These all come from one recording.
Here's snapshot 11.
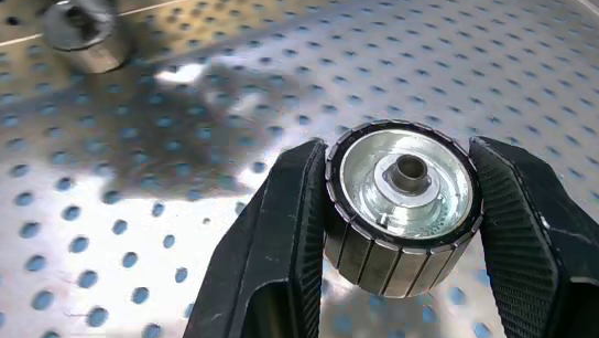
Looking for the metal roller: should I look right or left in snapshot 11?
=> right
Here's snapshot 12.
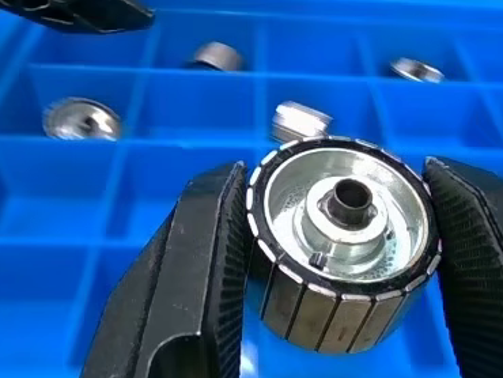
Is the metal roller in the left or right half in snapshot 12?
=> right
